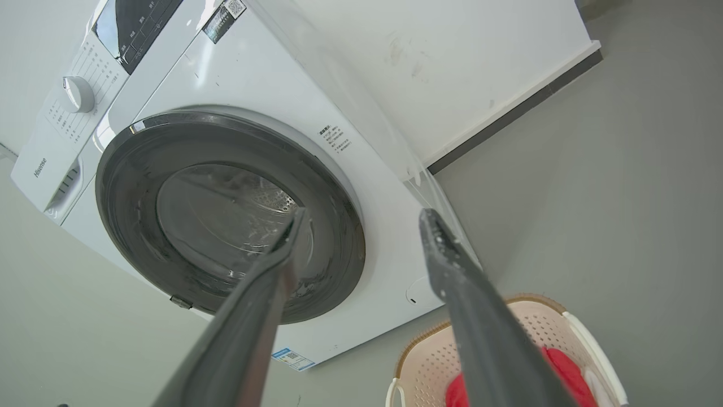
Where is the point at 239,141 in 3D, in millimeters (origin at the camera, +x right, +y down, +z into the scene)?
(-179, -90, 418)

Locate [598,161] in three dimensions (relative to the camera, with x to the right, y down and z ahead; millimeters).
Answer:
(593, -99, 676)

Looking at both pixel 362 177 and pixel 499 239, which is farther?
pixel 499 239

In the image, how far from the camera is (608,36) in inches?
38.63

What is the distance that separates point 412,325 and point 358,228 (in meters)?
0.406

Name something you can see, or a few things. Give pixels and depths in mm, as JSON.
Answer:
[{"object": "basket", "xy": [421, 362], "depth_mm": 527}]

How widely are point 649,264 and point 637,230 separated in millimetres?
77

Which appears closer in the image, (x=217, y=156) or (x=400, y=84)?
(x=217, y=156)

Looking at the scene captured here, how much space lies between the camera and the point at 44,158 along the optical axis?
1.665 feet

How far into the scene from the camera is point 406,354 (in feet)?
1.694

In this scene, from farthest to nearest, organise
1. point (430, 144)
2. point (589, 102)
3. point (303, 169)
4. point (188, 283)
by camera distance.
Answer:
point (430, 144)
point (589, 102)
point (188, 283)
point (303, 169)

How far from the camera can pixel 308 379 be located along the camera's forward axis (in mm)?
866

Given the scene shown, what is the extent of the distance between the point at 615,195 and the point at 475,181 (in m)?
0.406

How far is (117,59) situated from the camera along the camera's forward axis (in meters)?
0.419

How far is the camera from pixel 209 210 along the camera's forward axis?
579mm

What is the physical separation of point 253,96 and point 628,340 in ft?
2.294

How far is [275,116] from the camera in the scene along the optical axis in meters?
0.437

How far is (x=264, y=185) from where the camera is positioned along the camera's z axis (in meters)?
0.542
